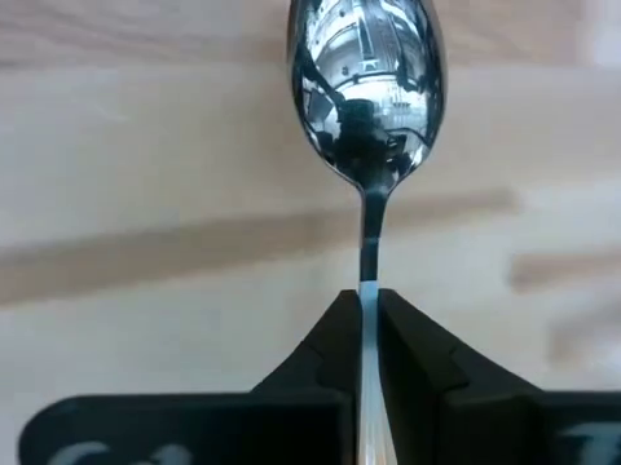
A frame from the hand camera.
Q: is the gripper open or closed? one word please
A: closed
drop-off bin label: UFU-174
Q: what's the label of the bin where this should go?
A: UFU-174
Q: Checking: how far is the spoon at <366, 89> from my camera right now? Roughly is fine.
A: The camera is 9 cm from the spoon at <366, 89>.
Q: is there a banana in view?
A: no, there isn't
Q: What is the distance between the camera and point <493, 340>? Roughly is fine.
A: Somewhere near 18 cm.
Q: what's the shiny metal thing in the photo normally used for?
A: eating or stirring food
